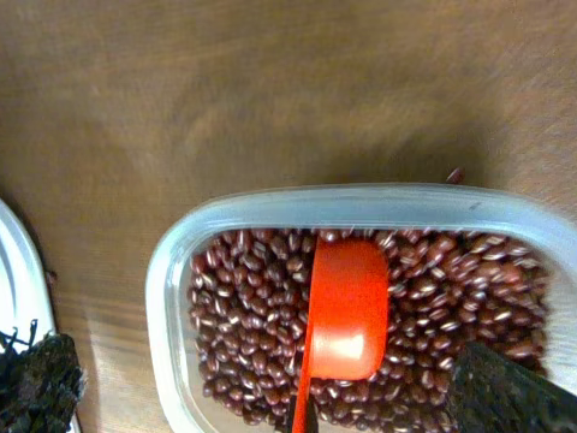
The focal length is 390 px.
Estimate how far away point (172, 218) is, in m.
0.236
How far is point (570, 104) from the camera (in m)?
0.159
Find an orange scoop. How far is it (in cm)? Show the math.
Pixel: (346, 336)
Opposite edges: (307, 333), (384, 343)
Apparent span = √((384 - 307)² + (343 - 333)²) = 78 px
Actual span ≈ 2.7 cm
Distance = focal length · actual span / apparent span = 390 · 2.7 / 78 = 13.5 cm
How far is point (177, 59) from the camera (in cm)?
21.9
